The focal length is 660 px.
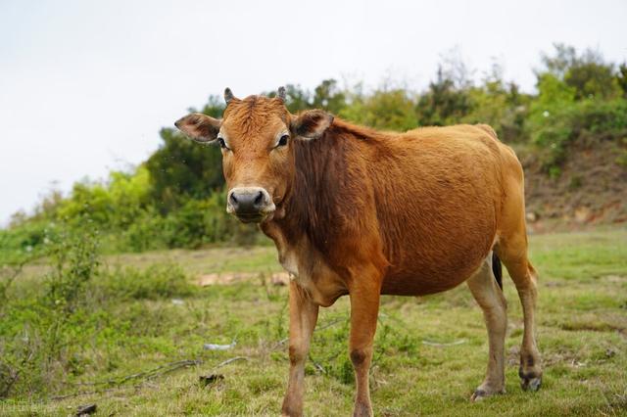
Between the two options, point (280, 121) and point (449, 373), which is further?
point (449, 373)

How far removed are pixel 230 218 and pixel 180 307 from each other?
44.1ft

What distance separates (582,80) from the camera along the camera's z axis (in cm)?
3559

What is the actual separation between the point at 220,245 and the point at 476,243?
60.1 ft

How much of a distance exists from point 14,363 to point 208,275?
331 inches

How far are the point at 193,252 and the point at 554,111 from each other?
17.0 meters

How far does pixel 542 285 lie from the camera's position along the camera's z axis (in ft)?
40.2

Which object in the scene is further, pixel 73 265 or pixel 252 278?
pixel 252 278

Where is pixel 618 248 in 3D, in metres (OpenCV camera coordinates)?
(7.64, 0.99, 16.41)

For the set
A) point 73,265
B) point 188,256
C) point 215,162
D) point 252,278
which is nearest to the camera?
point 73,265

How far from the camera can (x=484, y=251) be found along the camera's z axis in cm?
642

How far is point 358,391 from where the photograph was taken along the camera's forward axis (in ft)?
17.0

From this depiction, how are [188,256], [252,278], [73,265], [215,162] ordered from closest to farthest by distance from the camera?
1. [73,265]
2. [252,278]
3. [188,256]
4. [215,162]

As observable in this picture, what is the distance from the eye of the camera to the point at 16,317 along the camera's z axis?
8.62 m

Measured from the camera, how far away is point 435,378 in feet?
23.1

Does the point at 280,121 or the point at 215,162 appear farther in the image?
the point at 215,162

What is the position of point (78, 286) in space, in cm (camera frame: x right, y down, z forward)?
(-353, 117, 986)

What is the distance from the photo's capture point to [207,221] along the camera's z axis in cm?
2431

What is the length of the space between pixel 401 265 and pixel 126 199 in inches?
1039

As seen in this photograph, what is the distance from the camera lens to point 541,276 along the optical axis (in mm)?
13273

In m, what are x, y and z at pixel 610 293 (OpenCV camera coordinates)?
(4.93, 1.40, 10.86)

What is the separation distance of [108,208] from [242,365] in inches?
972

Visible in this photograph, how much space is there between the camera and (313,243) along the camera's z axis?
5.28 meters
